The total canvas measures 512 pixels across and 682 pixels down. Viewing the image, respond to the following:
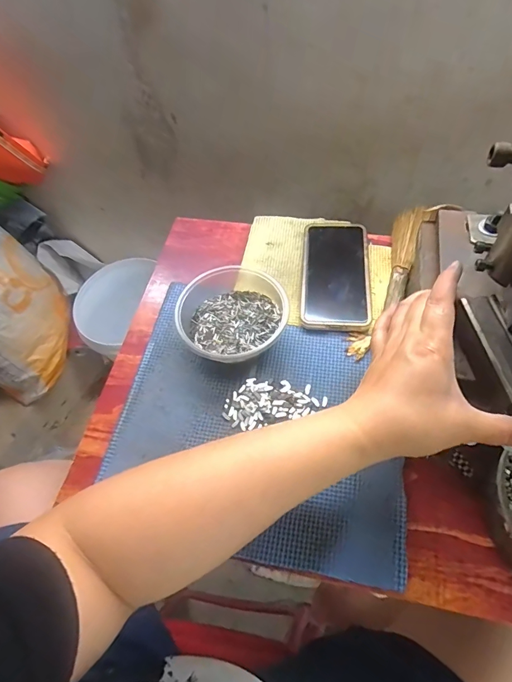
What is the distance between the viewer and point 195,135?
0.69 metres

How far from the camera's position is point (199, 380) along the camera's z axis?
408 millimetres

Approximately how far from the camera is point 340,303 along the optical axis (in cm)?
43.4

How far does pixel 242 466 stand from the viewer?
26.2 centimetres

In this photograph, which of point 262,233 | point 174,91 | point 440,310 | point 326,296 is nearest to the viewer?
point 440,310

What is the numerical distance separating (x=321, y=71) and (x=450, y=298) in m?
0.40

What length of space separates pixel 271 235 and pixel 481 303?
0.924ft

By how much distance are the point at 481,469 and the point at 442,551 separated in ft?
0.26

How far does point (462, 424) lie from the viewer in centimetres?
25.6

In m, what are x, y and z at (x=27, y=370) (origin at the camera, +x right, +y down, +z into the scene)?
(-0.553, 0.072, 0.947)

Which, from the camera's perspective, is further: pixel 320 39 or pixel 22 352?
pixel 22 352

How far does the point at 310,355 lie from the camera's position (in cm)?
41.5

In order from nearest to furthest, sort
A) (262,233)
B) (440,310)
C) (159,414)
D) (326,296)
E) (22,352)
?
1. (440,310)
2. (159,414)
3. (326,296)
4. (262,233)
5. (22,352)

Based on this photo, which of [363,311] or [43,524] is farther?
[363,311]

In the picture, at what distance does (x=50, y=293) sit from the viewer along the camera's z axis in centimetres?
97.7

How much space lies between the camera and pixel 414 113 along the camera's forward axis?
1.687 ft

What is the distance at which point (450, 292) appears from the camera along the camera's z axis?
0.29 m

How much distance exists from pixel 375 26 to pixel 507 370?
0.42 m

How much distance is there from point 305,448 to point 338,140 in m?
0.50

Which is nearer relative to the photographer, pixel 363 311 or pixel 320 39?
pixel 363 311

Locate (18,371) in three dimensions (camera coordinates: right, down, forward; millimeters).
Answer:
(-593, 76, 978)

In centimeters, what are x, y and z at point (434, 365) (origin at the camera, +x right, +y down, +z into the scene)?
(12.0, 1.6, 26.5)

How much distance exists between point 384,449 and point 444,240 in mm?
230
